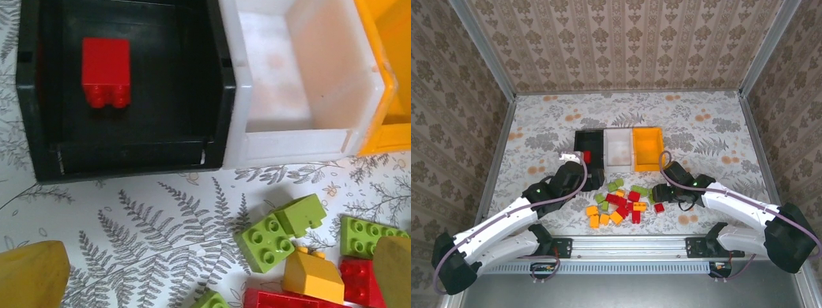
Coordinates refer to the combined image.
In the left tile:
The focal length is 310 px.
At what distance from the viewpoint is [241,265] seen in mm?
236

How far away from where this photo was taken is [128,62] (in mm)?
221

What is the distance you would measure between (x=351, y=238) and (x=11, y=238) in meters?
0.253

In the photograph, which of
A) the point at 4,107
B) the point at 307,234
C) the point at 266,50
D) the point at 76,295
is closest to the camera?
the point at 76,295

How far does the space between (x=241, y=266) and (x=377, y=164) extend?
0.576 feet

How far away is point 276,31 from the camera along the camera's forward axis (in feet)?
1.030

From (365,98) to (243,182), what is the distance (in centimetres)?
11.6

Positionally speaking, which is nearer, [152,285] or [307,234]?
[152,285]

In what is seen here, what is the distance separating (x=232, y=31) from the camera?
20.0 centimetres

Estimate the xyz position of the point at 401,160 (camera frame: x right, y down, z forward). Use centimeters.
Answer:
(20.3, 0.7, 31.1)

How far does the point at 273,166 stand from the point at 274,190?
21 mm

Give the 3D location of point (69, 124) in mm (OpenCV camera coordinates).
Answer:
(-101, -22, 230)

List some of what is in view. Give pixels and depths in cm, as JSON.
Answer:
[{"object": "black bin", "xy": [30, 69], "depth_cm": 15.7}, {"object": "white bin", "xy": [275, 69], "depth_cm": 29.9}, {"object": "orange bin", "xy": [409, 45], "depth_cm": 31.9}]

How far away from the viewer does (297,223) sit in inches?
8.79

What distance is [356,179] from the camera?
0.288m

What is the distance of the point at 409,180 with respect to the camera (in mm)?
305

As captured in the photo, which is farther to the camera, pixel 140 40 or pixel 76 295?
pixel 140 40

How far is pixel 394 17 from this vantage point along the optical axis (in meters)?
0.332
